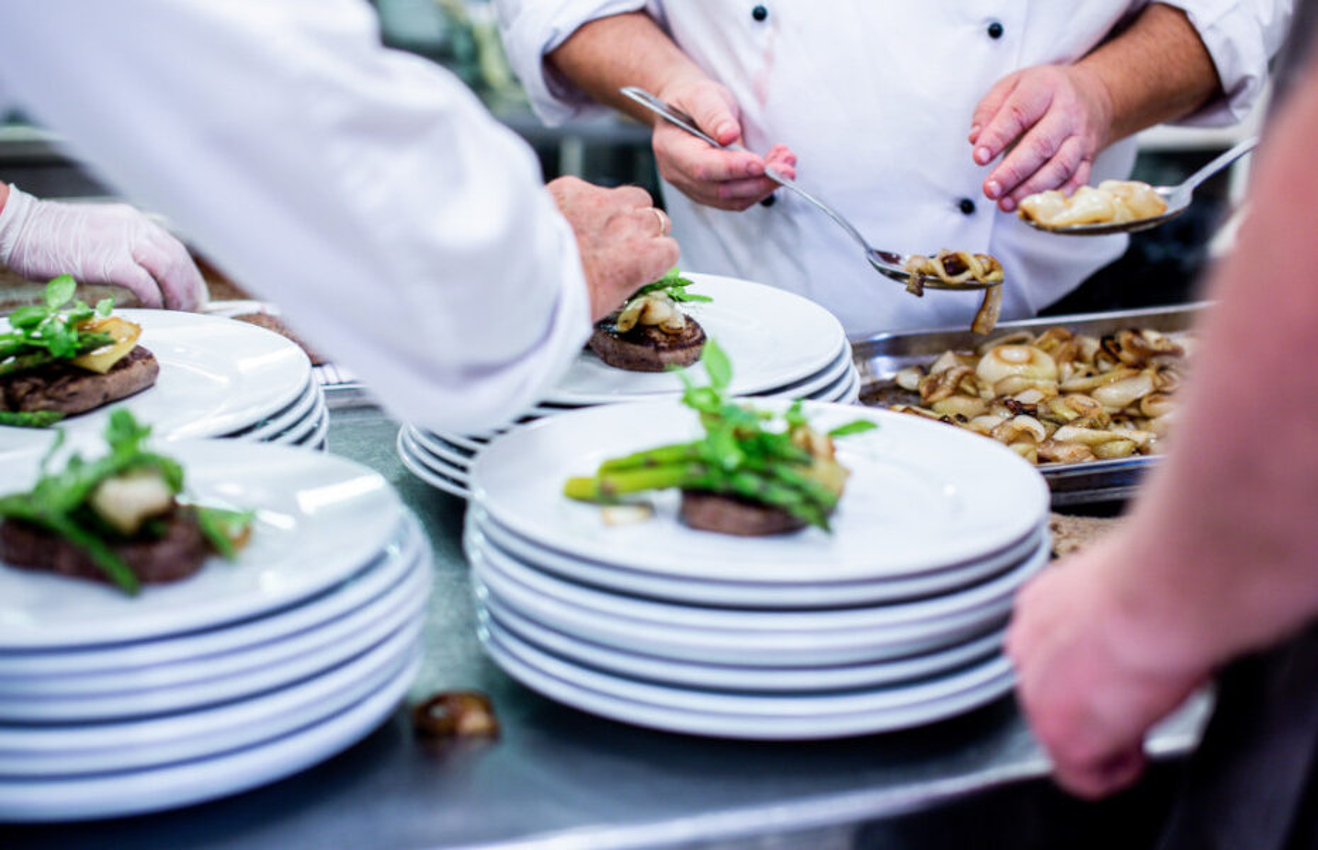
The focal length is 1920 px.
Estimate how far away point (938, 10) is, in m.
1.468
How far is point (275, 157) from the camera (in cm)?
79.0
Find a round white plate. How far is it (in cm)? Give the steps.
Location: (870, 520)
Endpoints: (471, 486), (1045, 507)
Size in pixels = sqrt((1045 - 471)^2 + (507 - 486)^2) = 574 px
Real size ≈ 27.1 cm
Depth = focal length * real size / size in pixels = 1920 * 27.1 / 574 = 90.6 cm
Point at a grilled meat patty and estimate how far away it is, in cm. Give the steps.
Location: (734, 514)
Endpoints: (682, 506), (804, 527)
Size in pixels = sqrt((804 - 682)^2 + (527 - 506)^2) = 124 px
Real size ≈ 5.7 cm
Depth = focal length * real size / size in pixels = 1920 * 5.7 / 124 = 88.3 cm
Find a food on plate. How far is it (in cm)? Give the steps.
Location: (733, 465)
Endpoints: (569, 479), (841, 465)
Size in pixels = sqrt((841 - 569)^2 + (479 - 465)^2) = 272 px
Real size ≈ 12.6 cm
Depth = focal length * real size / size in pixels = 1920 * 12.6 / 272 = 88.9 cm
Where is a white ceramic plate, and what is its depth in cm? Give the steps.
Location: (743, 587)
Endpoints: (466, 544), (1045, 544)
Size in pixels = 1045 - 466 = 579 px
Real size ≈ 24.8 cm
Depth = focal length * real size / size in pixels = 1920 * 24.8 / 579 = 82.2 cm
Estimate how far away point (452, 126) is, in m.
0.828
